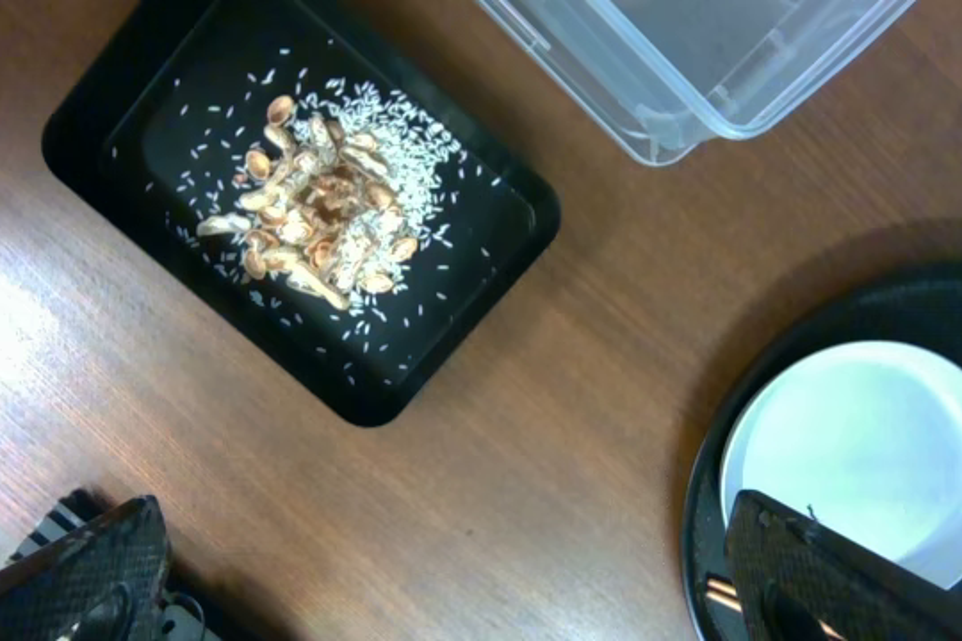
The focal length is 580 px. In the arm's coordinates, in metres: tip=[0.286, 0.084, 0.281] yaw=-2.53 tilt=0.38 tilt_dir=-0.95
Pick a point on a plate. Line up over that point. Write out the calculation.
Plate: pixel (868, 442)
Going straight down, the gripper lands at: (452, 341)
Offset right in the image: about 0.281 m
Offset up in the image: about -0.064 m
Image right, in the arm's axes = (cos(yaw), sin(yaw)) = (cos(-2.53), sin(-2.53)) = (-0.819, -0.574)
Image up, in the arm's axes = (-sin(yaw), cos(yaw)) = (0.574, -0.819)
Move = offset right * image right + offset up * image up = 0.281 * (-0.819, -0.574) + (-0.064) * (0.574, -0.819) = (-0.267, -0.109) m
New position = tip + move = (0.286, 0.084) + (-0.267, -0.109) = (0.019, -0.025) m
Length of the move = sqrt((-0.267)^2 + (-0.109)^2) = 0.288 m
Lined up already (within 0.02 m)? 0.288 >= 0.02, so no
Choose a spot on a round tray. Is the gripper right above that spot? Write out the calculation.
Round tray: pixel (943, 308)
Going straight down, the gripper lands at: (452, 341)
Offset right in the image: about 0.324 m
Offset up in the image: about 0.026 m
Image right, in the arm's axes = (cos(yaw), sin(yaw)) = (cos(-2.53), sin(-2.53)) = (-0.819, -0.574)
Image up, in the arm's axes = (-sin(yaw), cos(yaw)) = (0.574, -0.819)
Move = offset right * image right + offset up * image up = 0.324 * (-0.819, -0.574) + 0.026 * (0.574, -0.819) = (-0.250, -0.207) m
New position = tip + move = (0.286, 0.084) + (-0.250, -0.207) = (0.036, -0.123) m
Length of the move = sqrt((-0.250)^2 + (-0.207)^2) = 0.325 m
Lined up (within 0.02 m)? 0.325 >= 0.02, so no
